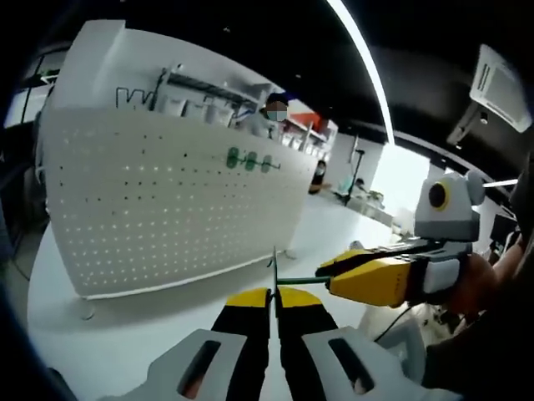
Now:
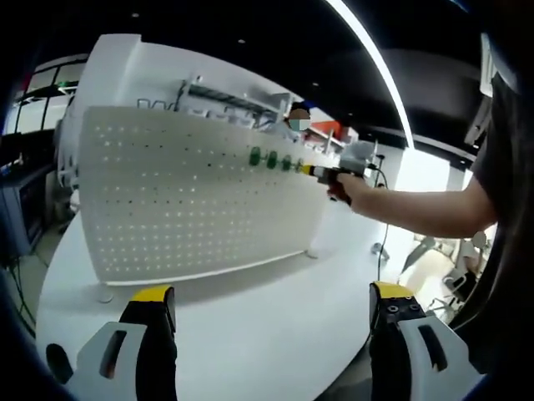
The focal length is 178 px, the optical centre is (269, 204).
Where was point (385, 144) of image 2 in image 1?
[365, 138]
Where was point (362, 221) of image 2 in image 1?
[341, 218]
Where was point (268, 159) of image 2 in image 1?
[246, 160]
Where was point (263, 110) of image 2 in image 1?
[242, 100]
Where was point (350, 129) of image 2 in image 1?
[329, 121]
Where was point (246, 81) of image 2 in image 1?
[227, 70]
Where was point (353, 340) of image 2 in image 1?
hidden
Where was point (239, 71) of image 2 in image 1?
[222, 60]
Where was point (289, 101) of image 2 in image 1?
[270, 92]
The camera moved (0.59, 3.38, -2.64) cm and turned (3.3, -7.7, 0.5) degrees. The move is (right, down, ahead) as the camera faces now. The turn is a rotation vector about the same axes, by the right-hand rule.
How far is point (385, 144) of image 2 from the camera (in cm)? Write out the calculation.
Same point in image 1: (365, 138)
Lens distortion: too large to triangulate
Depth by eye: about 459.3 cm
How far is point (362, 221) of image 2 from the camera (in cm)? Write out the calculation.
Same point in image 1: (341, 218)
Lens distortion: too large to triangulate
Depth by eye: about 137.7 cm
